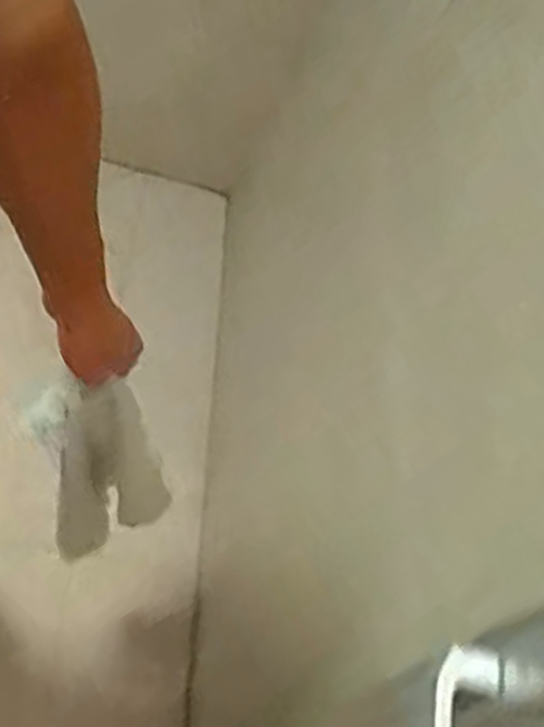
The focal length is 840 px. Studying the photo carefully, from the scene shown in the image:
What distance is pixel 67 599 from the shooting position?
1406mm

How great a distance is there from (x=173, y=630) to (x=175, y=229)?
899 millimetres

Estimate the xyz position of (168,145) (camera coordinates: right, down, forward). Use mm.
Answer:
(-242, -510, 1917)

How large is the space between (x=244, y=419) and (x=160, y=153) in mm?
717

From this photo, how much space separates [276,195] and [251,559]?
70.8 centimetres

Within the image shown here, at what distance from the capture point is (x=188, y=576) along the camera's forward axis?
4.777ft

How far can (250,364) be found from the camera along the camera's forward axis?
164.4 centimetres

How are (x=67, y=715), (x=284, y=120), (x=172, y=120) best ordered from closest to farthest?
(x=67, y=715), (x=284, y=120), (x=172, y=120)

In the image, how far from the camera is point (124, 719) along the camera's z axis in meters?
1.32

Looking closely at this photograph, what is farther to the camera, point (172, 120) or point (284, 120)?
point (172, 120)

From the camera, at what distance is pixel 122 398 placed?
2.529 feet

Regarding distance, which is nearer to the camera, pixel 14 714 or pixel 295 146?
pixel 14 714

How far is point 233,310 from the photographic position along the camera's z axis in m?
1.72

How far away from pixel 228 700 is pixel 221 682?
0.094ft

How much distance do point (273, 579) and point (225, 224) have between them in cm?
84.0

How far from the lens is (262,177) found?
169.2cm

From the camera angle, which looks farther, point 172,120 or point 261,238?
point 172,120

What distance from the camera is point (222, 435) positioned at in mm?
1629

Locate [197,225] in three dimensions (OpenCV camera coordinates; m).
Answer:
(-0.171, -0.314, 1.889)

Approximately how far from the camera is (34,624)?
1.38 m

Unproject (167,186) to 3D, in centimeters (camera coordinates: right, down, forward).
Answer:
(-24.4, -41.3, 191.8)

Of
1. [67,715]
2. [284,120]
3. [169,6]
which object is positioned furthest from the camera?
[284,120]

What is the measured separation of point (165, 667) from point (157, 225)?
3.237 ft
